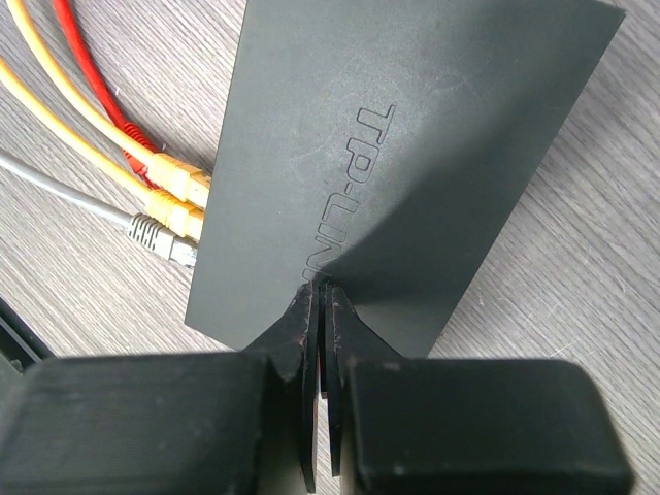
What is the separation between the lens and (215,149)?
0.183 m

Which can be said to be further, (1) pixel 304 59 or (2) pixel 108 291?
(2) pixel 108 291

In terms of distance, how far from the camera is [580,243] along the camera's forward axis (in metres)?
0.147

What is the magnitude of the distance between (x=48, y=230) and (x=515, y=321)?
0.252 meters

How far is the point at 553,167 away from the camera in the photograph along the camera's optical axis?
143 mm

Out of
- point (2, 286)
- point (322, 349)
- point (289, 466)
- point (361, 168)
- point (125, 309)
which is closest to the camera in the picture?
point (289, 466)

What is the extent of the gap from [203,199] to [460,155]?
10.0 centimetres

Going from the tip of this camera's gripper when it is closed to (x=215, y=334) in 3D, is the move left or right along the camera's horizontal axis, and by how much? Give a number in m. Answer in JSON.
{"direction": "left", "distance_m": 0.047}

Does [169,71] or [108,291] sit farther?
[108,291]

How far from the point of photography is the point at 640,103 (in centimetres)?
13.0

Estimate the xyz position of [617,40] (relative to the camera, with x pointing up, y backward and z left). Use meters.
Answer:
(0.066, -0.127, -0.091)

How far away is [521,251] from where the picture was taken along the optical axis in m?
0.154

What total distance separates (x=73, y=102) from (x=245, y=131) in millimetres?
109

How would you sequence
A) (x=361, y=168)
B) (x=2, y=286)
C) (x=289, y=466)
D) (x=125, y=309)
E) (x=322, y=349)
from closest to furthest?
(x=289, y=466), (x=322, y=349), (x=361, y=168), (x=125, y=309), (x=2, y=286)

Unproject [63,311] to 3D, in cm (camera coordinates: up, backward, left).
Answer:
(-4.0, -24.9, 16.7)

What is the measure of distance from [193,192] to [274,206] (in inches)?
1.67

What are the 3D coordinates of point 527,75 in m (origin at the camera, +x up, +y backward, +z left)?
(0.046, -0.107, -0.052)

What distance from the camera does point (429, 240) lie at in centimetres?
13.1

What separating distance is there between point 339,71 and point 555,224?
0.313 feet

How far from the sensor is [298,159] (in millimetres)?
133

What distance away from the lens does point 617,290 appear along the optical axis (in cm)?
14.7

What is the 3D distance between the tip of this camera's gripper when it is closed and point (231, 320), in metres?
0.043

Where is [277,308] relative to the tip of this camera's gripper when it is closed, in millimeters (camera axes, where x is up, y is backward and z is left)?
(-6, -7, 18)

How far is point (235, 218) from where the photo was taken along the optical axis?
5.83 inches

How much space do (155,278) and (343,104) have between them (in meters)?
0.149

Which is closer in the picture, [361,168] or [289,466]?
[289,466]

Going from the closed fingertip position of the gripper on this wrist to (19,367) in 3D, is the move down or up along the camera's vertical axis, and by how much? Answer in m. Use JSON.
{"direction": "down", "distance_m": 0.068}
